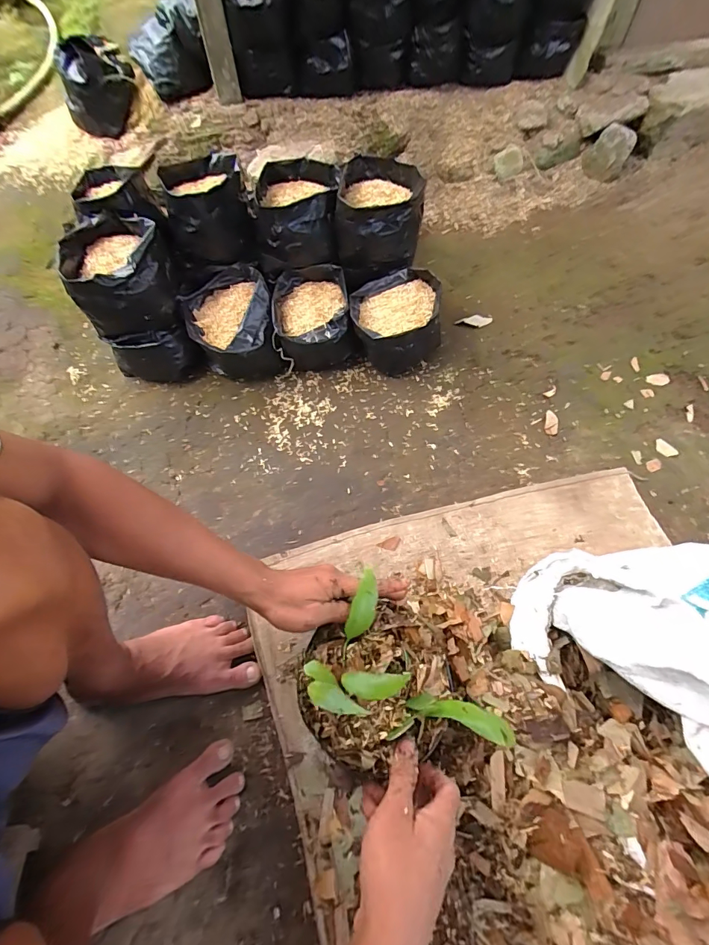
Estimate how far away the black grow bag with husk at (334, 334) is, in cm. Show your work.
Opposite edges: (302, 268), (323, 371)
True size ≈ 19.5 cm
Size in the image = √((323 − 302)² + (371 − 268)²) = 105 px
Focal length ≈ 420 px
Distance from the camera = focal length × true size ÷ size in the image = 420 × 19.5 ÷ 105 = 78.0 cm
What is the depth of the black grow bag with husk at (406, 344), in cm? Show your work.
Opposite edges: (396, 272), (396, 377)
True size ≈ 19.6 cm
Size in the image = 377 − 272 = 105 px
Distance from the camera = focal length × true size ÷ size in the image = 420 × 19.6 ÷ 105 = 78.4 cm
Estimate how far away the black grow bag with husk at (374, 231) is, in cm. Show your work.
Opposite edges: (369, 155), (354, 291)
True size ≈ 25.0 cm
Size in the image = √((369 − 354)² + (291 − 155)²) = 137 px
Distance from the camera = focal length × true size ÷ size in the image = 420 × 25.0 ÷ 137 = 76.6 cm
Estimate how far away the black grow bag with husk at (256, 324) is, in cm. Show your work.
Opposite edges: (217, 270), (248, 381)
True size ≈ 21.1 cm
Size in the image = √((248 − 217)² + (381 − 270)²) = 115 px
Distance from the camera = focal length × true size ÷ size in the image = 420 × 21.1 ÷ 115 = 77.1 cm
